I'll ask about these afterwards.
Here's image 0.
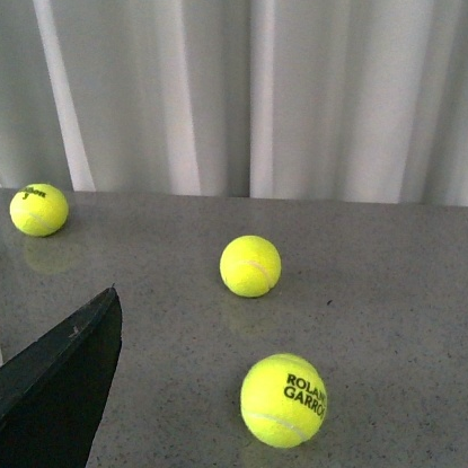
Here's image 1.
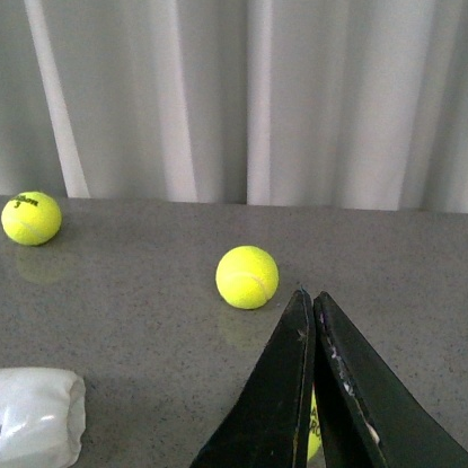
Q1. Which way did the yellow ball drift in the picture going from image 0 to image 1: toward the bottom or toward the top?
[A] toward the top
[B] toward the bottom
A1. [A]

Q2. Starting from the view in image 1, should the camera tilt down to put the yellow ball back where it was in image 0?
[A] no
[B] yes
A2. [A]

